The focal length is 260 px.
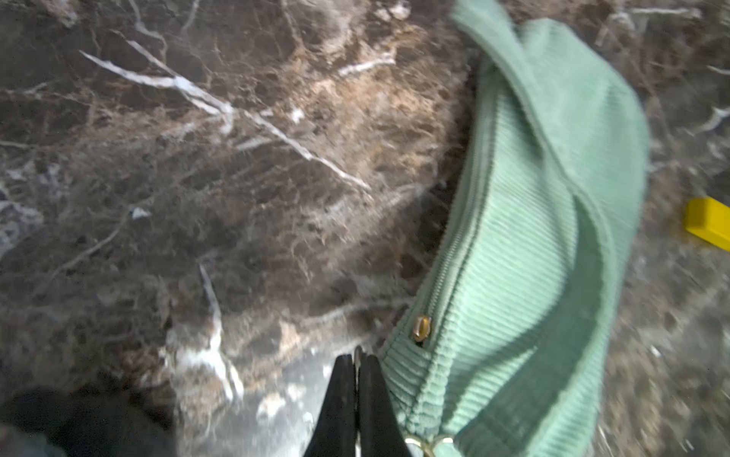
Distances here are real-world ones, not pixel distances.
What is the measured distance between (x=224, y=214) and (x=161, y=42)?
0.098 meters

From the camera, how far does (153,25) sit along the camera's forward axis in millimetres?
144

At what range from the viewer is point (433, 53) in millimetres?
187

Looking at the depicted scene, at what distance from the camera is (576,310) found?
18.3 centimetres

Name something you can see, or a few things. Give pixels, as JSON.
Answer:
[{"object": "yellow block", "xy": [707, 223]}]

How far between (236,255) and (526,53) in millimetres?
242

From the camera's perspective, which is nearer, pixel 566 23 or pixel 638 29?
pixel 566 23

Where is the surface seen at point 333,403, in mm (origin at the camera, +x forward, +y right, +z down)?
(66, -6, 44)

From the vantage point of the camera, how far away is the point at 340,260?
0.157 m

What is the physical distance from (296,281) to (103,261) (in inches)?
3.76

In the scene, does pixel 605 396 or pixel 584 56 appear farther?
pixel 584 56

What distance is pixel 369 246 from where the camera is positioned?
0.162 metres

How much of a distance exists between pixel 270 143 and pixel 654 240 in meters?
0.324

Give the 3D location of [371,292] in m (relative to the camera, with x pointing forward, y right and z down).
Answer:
(0.160, 0.008, 0.041)

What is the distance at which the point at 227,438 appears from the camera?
0.134 meters

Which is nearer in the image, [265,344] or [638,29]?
[265,344]

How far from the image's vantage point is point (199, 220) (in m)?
0.141

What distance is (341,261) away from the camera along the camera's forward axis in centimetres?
15.7
